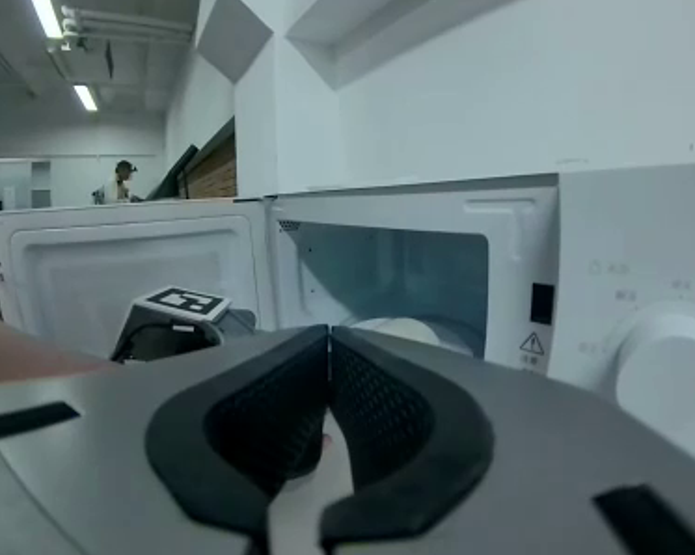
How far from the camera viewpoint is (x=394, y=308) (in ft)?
1.79

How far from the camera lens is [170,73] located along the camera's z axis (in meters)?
3.07

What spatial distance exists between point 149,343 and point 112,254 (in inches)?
6.55

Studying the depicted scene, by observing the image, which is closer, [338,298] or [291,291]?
[291,291]

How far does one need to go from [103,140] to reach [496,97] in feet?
19.75

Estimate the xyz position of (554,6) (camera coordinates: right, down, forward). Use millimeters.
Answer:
(346, -395, 248)

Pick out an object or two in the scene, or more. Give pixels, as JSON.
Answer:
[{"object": "plate", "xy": [399, 332]}]

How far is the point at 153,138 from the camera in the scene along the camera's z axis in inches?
161.36

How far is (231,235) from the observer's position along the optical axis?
349mm

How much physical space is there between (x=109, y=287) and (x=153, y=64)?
4630 mm

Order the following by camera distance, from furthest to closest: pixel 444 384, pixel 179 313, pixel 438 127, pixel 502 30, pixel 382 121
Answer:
pixel 382 121
pixel 438 127
pixel 502 30
pixel 179 313
pixel 444 384

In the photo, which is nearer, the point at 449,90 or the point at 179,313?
the point at 179,313

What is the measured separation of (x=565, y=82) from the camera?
0.976 feet

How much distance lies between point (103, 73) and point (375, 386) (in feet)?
16.63

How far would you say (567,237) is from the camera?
10.1 centimetres

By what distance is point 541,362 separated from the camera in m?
0.15

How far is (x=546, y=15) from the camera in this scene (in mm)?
264

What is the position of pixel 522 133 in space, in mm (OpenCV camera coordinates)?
(298, -221, 381)
